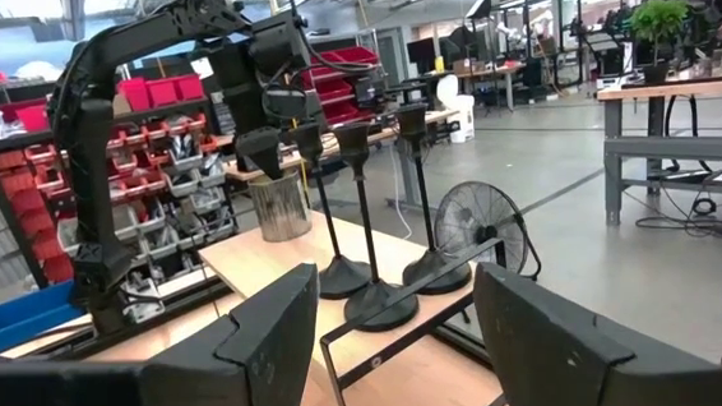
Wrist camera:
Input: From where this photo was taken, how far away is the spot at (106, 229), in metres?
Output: 0.657 m
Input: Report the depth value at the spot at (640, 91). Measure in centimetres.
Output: 220.8 cm
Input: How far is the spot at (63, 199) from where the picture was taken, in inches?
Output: 89.5 in
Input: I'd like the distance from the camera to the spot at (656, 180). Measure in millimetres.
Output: 2493 mm
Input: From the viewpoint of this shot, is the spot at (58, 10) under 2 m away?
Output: No
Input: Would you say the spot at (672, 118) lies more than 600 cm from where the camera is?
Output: No
